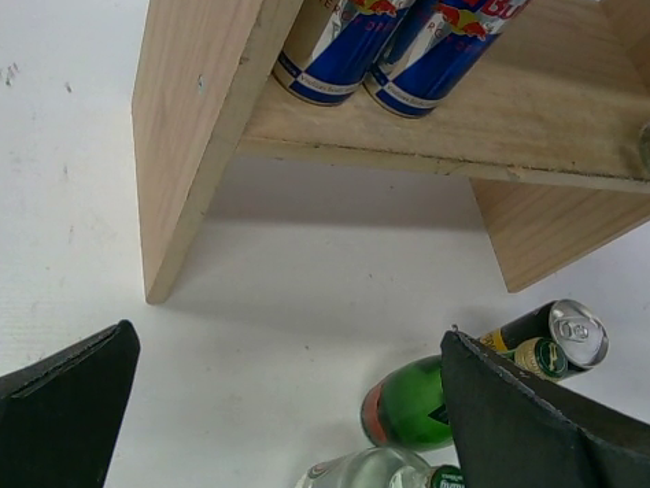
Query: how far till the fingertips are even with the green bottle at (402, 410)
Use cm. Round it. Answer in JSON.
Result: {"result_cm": 10}
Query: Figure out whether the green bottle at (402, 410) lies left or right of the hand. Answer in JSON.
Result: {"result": "right"}
